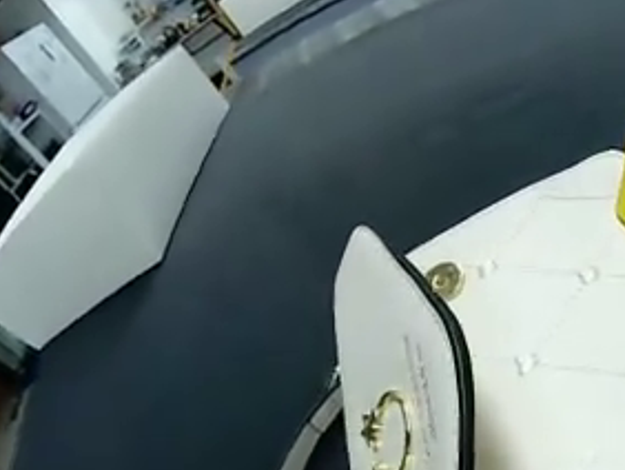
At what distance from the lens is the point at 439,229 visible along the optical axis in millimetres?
281

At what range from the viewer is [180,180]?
582 mm

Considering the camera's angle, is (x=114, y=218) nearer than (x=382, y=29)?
Yes

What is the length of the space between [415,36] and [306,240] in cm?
36.6

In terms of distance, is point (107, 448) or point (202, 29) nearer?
point (107, 448)

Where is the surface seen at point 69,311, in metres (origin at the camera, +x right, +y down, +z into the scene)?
(-0.319, 0.080, 0.549)

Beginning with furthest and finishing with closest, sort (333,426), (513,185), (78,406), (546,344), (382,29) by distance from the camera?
(382,29)
(78,406)
(513,185)
(333,426)
(546,344)

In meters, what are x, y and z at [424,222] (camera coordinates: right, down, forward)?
(0.070, -0.009, 0.294)

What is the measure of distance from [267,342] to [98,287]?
0.318 metres

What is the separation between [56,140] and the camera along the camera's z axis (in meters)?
3.971

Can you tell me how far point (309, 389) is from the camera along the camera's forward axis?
250 millimetres

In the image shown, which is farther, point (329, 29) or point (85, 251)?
point (329, 29)

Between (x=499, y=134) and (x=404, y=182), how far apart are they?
0.079 m

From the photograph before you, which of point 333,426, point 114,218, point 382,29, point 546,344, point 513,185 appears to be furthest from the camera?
point 382,29

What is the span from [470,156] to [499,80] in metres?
0.113

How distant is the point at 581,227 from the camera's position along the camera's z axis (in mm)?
158

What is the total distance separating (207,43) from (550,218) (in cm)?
558.8

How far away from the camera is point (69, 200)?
0.448m

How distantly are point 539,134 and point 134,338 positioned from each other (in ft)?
1.266

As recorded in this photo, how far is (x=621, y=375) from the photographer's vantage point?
0.113m

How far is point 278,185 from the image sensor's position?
45.3cm

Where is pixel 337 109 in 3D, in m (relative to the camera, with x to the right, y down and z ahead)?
(0.024, -0.140, 0.510)

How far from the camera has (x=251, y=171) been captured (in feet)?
1.702
